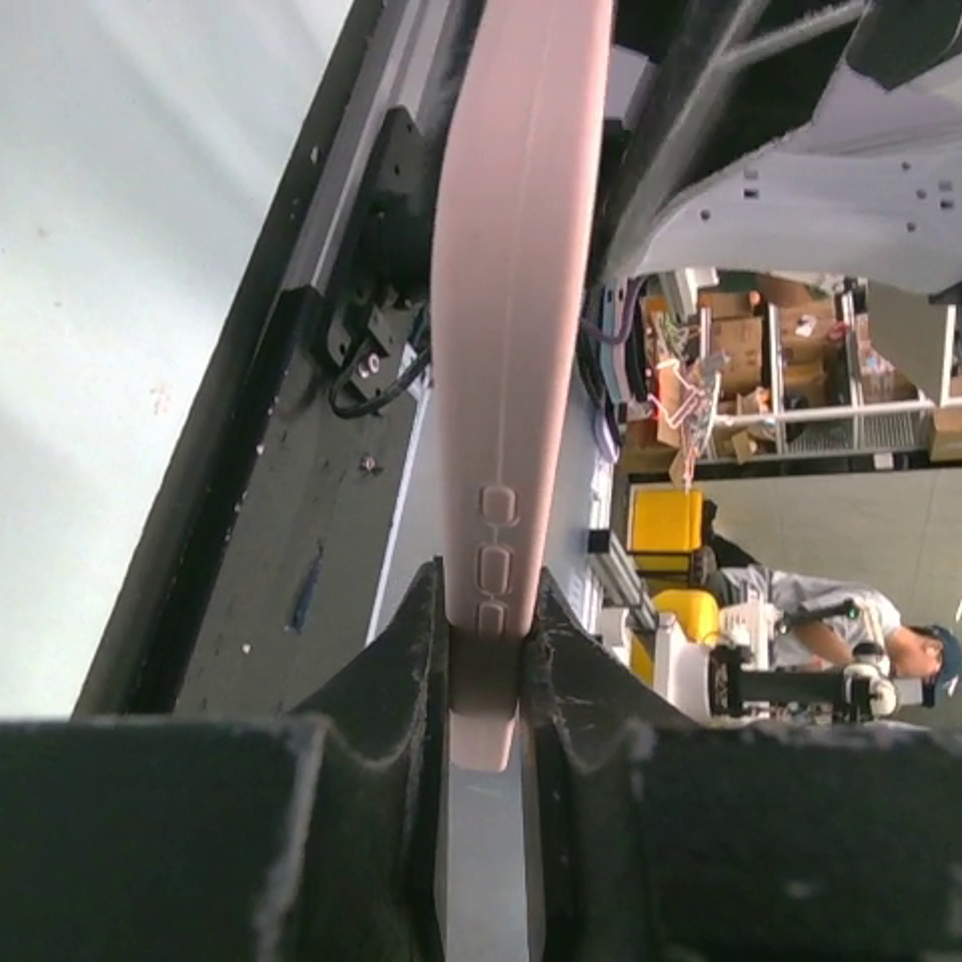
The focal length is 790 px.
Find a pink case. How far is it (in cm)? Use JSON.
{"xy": [520, 169], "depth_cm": 6.1}
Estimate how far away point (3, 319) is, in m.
0.251
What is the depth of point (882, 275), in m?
0.410
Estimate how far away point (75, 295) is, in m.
0.277
